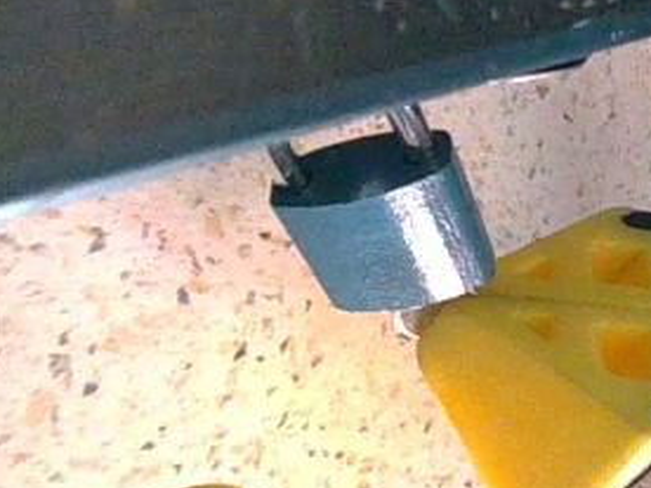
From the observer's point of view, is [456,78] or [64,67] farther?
[456,78]

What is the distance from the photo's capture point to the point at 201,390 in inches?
6.00

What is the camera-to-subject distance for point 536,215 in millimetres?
209

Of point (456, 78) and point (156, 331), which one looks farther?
point (156, 331)

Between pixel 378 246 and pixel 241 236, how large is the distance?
51 millimetres

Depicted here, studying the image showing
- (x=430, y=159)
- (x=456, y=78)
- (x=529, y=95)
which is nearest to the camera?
(x=456, y=78)

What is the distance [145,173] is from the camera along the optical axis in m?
0.053

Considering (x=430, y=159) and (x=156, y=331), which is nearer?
(x=430, y=159)

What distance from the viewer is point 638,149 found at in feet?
0.775

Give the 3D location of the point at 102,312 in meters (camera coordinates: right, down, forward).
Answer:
(-0.031, 0.010, 0.139)

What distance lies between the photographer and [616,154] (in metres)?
0.229

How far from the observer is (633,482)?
12.7cm

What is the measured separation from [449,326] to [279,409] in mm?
39

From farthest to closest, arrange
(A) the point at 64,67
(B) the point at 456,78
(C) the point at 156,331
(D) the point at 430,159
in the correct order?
(C) the point at 156,331
(D) the point at 430,159
(B) the point at 456,78
(A) the point at 64,67

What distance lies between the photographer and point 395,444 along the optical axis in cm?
18.6

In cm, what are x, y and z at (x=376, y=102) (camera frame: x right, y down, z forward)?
(0.4, -1.0, 6.4)

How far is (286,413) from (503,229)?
0.067m

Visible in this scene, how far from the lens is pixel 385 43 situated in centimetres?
6.4

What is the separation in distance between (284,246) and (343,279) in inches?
1.92

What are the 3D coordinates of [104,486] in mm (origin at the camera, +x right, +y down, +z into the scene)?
(-32, 35, 143)

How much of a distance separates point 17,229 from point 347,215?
49 millimetres

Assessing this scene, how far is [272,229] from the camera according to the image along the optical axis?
0.516 ft
